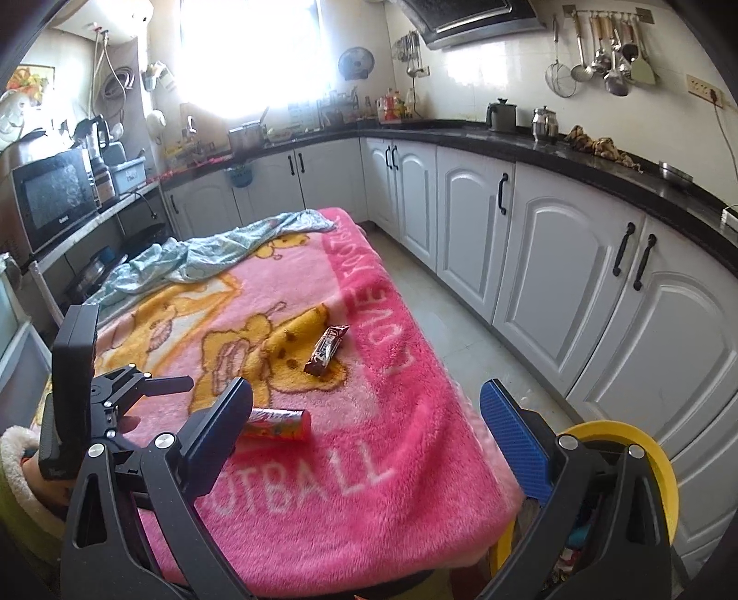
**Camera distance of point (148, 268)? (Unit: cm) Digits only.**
53.8

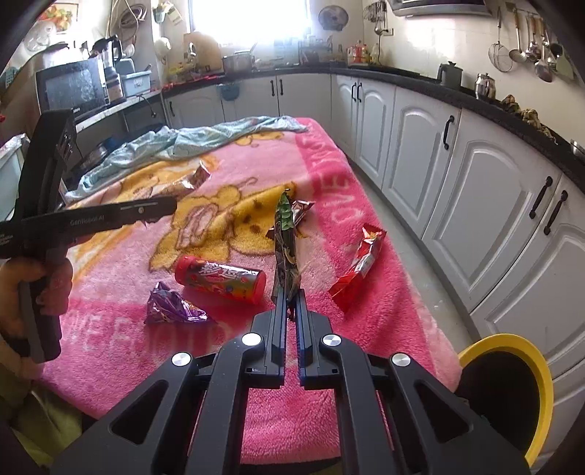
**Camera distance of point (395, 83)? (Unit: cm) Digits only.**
73.4

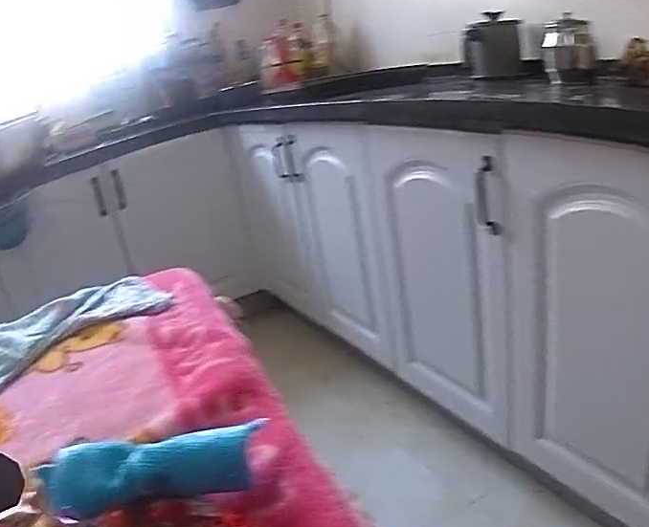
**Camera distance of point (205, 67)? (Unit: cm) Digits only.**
227.5

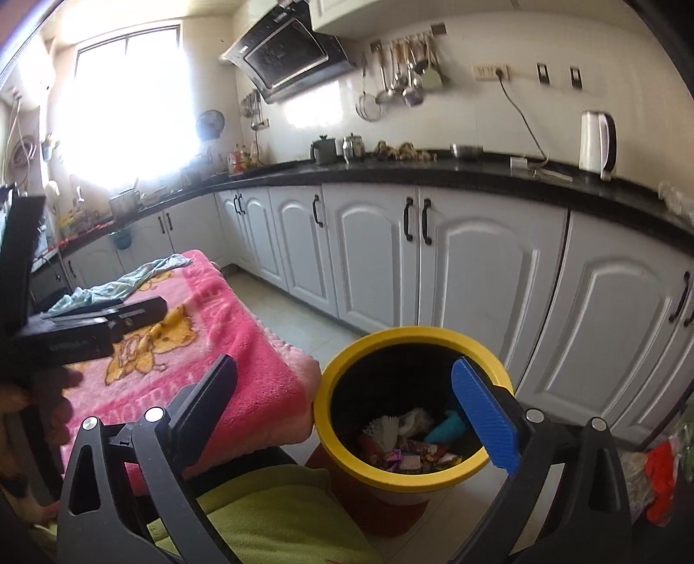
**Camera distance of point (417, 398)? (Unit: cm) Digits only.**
47.2

